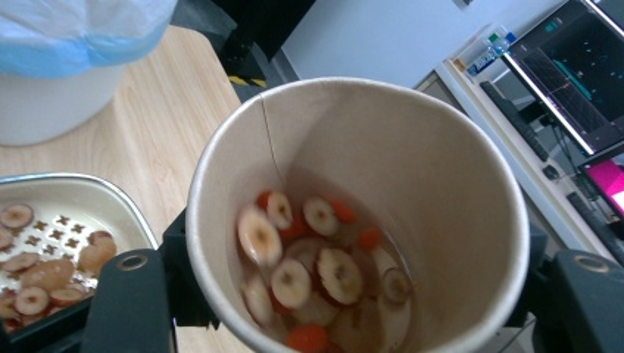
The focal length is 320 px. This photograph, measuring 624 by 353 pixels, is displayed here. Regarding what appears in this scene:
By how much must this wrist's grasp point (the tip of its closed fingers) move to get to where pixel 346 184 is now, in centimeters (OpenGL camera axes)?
(0.5, 0.3, -1.3)

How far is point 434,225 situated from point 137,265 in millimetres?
81

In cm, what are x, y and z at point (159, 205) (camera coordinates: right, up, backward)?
(-18.1, -3.4, -38.0)

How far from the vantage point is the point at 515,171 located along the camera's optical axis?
1.115 metres

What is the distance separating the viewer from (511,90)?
1688 millimetres

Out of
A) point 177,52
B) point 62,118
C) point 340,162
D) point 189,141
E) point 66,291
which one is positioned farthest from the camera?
point 177,52

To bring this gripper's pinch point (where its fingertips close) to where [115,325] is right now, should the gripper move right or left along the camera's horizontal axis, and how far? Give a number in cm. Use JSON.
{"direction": "left", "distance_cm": 4.0}

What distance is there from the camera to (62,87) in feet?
0.940

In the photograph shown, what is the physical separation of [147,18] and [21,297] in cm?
21.8

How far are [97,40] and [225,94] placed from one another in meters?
0.307

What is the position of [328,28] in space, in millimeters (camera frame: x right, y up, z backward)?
(92, 762, -1643)

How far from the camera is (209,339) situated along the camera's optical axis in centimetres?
33.3

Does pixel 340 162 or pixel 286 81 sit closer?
pixel 340 162

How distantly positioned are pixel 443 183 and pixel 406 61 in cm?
145.8

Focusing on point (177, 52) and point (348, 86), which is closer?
point (348, 86)

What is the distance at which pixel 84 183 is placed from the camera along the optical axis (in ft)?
0.726

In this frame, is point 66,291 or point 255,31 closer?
point 66,291

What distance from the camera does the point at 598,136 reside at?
1.352 metres

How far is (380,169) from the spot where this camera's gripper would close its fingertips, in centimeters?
1.9

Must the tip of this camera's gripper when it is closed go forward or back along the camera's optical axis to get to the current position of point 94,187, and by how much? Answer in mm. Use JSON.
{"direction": "forward", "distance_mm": 112}

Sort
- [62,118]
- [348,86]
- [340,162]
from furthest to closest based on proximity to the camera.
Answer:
[62,118], [340,162], [348,86]

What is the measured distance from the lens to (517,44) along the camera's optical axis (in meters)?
1.501

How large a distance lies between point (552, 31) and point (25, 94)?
183.7 centimetres

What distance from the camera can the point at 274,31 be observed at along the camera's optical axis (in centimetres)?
153.0

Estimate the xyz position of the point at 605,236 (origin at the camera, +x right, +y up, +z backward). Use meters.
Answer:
(1.101, -0.223, -1.187)

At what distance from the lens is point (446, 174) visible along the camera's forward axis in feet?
0.302

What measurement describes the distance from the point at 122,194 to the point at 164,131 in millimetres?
233
